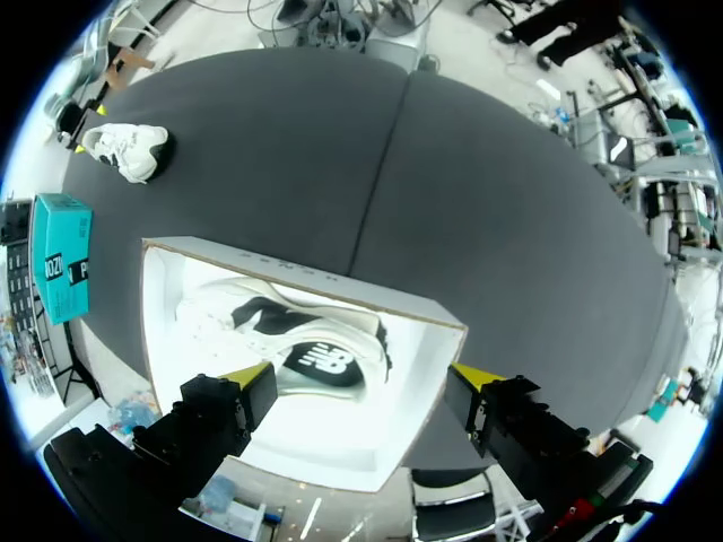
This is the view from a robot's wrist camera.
| the surface at (451, 392) or the surface at (529, 113) farther away | surface at (529, 113) |
| the surface at (451, 392) distance from the surface at (463, 318) (centimetres) | 23 |
| range to the surface at (463, 318) (centimetres) | 31 |
| the surface at (226, 302) → the surface at (529, 113) length (centimetres) | 55 |
| the surface at (468, 288) camera range (centimetres) | 30 |
